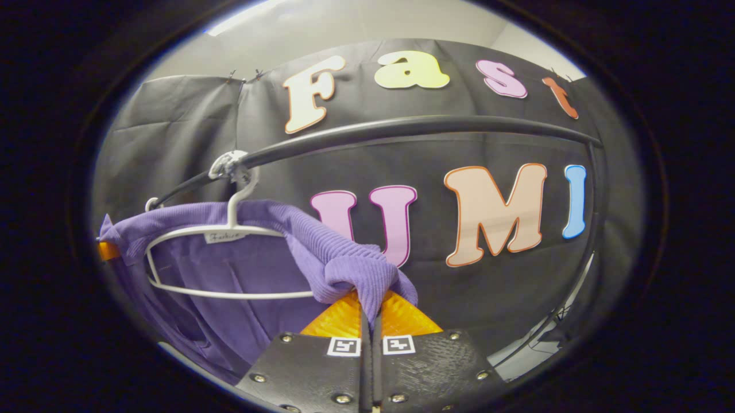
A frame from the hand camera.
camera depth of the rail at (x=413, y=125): 13.4 cm
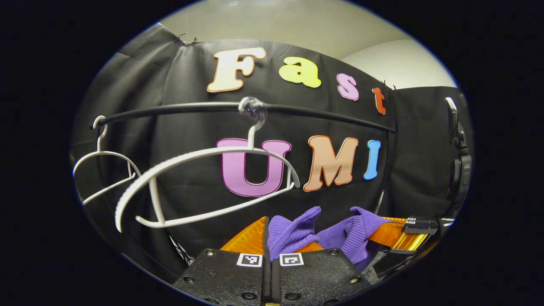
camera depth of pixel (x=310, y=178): 57.4 cm
